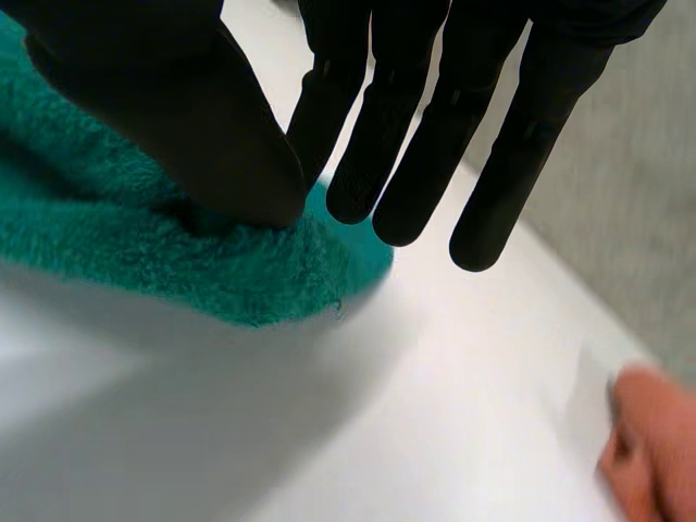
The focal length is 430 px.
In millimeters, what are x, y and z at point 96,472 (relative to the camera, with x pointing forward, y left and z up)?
(125, 73, -64)

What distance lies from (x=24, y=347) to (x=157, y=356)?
41 millimetres

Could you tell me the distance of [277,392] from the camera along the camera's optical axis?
181mm

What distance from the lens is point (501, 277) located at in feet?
1.395

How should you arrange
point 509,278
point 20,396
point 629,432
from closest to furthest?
point 20,396, point 629,432, point 509,278

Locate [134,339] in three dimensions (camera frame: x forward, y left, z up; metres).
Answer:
(0.159, 0.079, -0.031)

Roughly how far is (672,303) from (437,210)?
0.388 meters

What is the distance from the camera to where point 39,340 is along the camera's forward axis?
14.0 cm

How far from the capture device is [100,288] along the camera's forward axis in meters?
0.165

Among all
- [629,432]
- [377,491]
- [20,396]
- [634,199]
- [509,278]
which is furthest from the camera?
[634,199]

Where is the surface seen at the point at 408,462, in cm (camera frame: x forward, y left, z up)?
(19.7, -3.0, -9.5)

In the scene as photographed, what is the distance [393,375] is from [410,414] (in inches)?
0.87

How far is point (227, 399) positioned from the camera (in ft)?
0.543

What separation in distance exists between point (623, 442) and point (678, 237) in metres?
0.372

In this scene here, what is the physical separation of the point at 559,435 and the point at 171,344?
263mm

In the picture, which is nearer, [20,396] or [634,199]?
[20,396]

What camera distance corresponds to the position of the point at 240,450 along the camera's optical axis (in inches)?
6.11

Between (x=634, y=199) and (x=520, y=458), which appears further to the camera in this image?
(x=634, y=199)

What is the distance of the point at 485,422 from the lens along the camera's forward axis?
252 millimetres

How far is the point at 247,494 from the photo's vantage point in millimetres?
146

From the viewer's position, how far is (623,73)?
556 mm

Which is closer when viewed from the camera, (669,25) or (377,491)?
(377,491)
